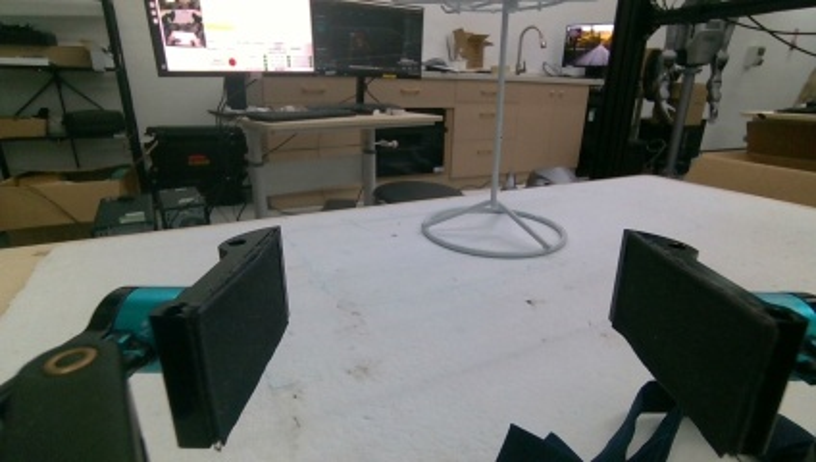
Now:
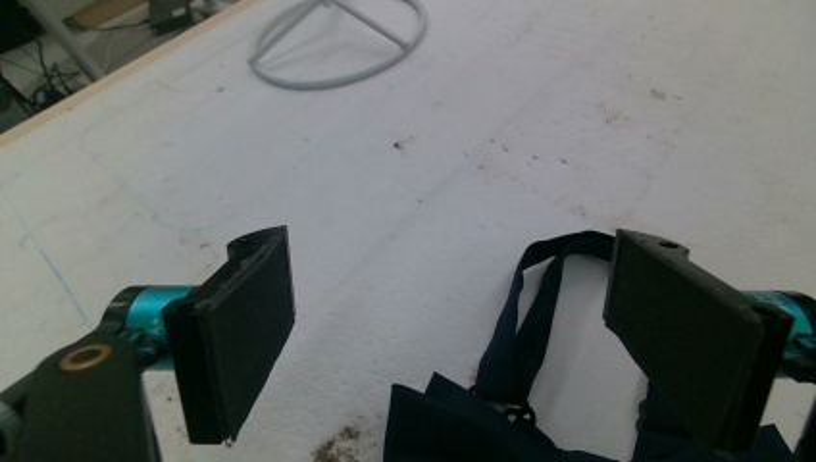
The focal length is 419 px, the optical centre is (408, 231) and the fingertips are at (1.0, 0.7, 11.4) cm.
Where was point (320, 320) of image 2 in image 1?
[439, 389]
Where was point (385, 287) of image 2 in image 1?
[503, 386]
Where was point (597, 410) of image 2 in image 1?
out of view
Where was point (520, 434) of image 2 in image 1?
out of view
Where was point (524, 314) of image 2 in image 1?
[636, 449]
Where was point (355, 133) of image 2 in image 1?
[494, 286]
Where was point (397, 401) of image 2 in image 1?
[513, 439]
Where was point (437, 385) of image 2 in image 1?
[553, 439]
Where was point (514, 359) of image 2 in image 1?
out of view
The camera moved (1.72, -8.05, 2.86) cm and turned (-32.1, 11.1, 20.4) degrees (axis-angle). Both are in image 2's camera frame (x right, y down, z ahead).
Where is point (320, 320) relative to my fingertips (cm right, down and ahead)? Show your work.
In image 1: (439, 389)
Lens distortion: small
With the camera's turn undone = (439, 389) rotated by (32.1, -11.1, -20.4) degrees = (367, 145)
Disparity in y = 145 − 320 = -175 px
Pixels from centre = 145 − 231 = -86 px
Depth = (focal length × move down − pixels from centre × move ahead) ÷ disparity = (419 × (-8.05) − (-86) × 2.86) ÷ (-175) = (-3372.95 − (-245.96)) ÷ (-175) = -3126.99 ÷ (-175) = 17.9 cm
Right of the camera = (x − centre x) × depth ÷ focal length = (320 − 408) × 17.9 ÷ 419 = -3.8 cm
Down from the camera = (y − centre y) × depth ÷ focal length = (320 − 231) × 17.9 ÷ 419 = 3.8 cm
Offset = (right, down, depth) − fingertips = (-3.8, 3.8, 17.9) − (1.0, 0.7, 11.4) = (-4.8, 3.1, 6.5) cm
Between the fingers? no
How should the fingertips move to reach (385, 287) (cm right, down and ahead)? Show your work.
In image 1: (503, 386)
Lens distortion: small
With the camera's turn undone = (503, 386) rotated by (32.1, -11.1, -20.4) degrees = (423, 120)
Disparity in y = 120 − 287 = -167 px
Pixels from centre = 120 − 231 = -111 px
Depth = (focal length × move down − pixels from centre × move ahead) ÷ disparity = (419 × (-8.05) − (-111) × 2.86) ÷ (-167) = (-3372.95 − (-317.46)) ÷ (-167) = -3055.49 ÷ (-167) = 18.3 cm
Right of the camera = (x − centre x) × depth ÷ focal length = (385 − 408) × 18.3 ÷ 419 = -1.0 cm
Down from the camera = (y − centre y) × depth ÷ focal length = (287 − 231) × 18.3 ÷ 419 = 2.4 cm
Offset = (right, down, depth) − fingertips = (-1.0, 2.4, 18.3) − (1.0, 0.7, 11.4) = (-2.0, 1.7, 6.9) cm
Between the fingers? no
